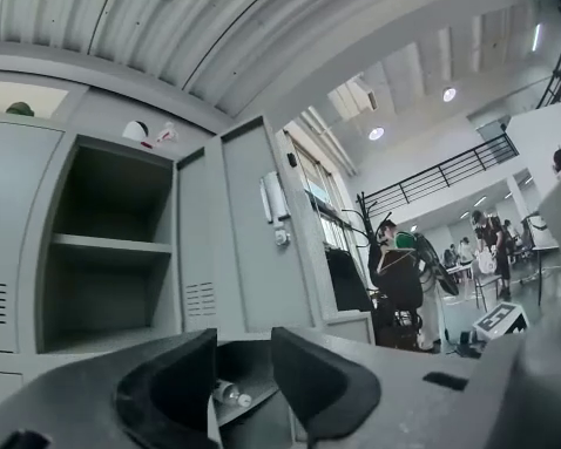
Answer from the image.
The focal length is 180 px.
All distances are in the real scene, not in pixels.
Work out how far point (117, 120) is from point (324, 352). About 129.6 centimetres apart.
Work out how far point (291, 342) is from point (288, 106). About 146.0 centimetres apart.
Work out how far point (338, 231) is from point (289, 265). About 417.3 centimetres apart.
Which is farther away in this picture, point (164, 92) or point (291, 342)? Point (164, 92), it's more distant.
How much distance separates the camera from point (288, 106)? Roughly 120.3 centimetres.
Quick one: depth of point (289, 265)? I'd estimate 25.3 centimetres.
